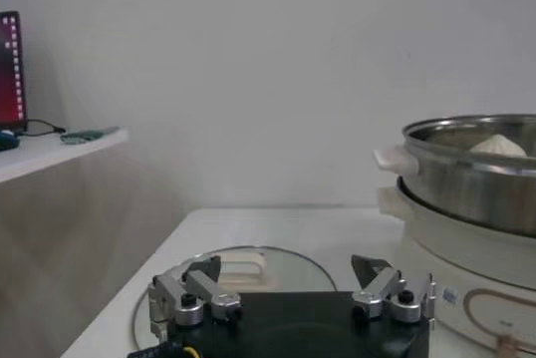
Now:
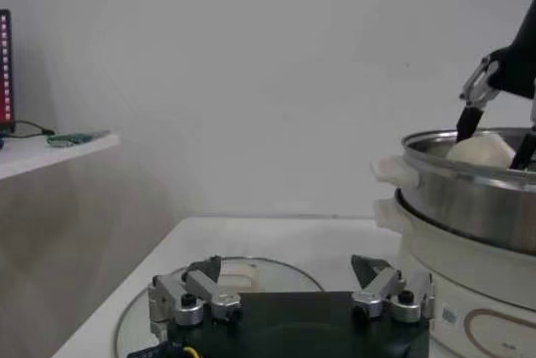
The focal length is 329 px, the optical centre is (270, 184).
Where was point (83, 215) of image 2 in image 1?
[95, 210]
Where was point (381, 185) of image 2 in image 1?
[383, 174]
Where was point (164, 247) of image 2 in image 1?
[175, 239]
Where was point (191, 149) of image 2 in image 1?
[198, 142]
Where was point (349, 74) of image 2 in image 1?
[351, 64]
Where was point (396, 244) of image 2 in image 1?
[399, 231]
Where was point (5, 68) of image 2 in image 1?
[16, 68]
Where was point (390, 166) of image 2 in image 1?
[391, 154]
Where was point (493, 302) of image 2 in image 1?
[492, 283]
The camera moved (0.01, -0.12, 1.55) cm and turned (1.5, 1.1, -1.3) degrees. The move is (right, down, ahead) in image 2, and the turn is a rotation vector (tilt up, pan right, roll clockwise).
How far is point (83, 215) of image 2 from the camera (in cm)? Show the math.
Match in image 1: (95, 210)
Lens distortion: small
With the camera's turn undone = (95, 210) rotated by (-1.5, -1.1, 1.3) degrees = (86, 215)
Shift in x = 86 - 83 = 3 px, too small to triangulate
Depth by eye ≈ 82.6 cm
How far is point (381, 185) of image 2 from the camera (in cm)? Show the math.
Match in image 1: (383, 174)
Lens distortion: small
With the camera's turn undone = (383, 174) rotated by (-1.5, -1.1, 1.3) degrees = (376, 185)
Shift in x = 376 - 381 = -5 px, too small to triangulate
Depth by eye ≈ 71.6 cm
